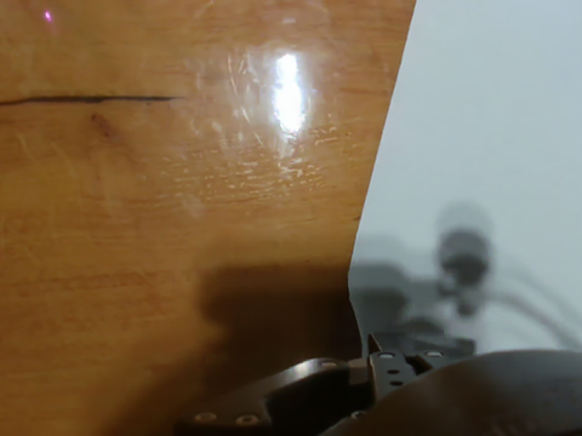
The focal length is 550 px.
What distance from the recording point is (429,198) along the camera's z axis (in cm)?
26.6

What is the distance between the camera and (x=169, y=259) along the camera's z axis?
259 millimetres

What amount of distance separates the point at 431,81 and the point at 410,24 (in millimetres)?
28

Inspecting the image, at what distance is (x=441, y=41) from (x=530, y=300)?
13.4 cm

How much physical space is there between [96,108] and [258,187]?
0.269 ft

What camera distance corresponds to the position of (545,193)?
26.9 cm

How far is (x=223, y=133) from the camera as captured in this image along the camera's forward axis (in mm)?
257

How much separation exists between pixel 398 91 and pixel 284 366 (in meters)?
0.14

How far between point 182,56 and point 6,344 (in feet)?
0.51

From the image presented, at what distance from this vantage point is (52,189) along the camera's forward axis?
25.3 centimetres

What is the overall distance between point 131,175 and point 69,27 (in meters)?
0.07

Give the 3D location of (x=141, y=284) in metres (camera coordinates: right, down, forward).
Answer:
(-0.070, 0.031, 0.258)

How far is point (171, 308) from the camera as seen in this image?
0.854 ft

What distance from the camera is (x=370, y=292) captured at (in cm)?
26.7

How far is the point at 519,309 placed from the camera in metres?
0.27

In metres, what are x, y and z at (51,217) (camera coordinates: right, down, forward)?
(-0.110, 0.000, 0.253)

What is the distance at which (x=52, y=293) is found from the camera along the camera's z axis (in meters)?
0.26

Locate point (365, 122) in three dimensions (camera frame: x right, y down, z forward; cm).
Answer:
(3.6, -4.5, 26.1)
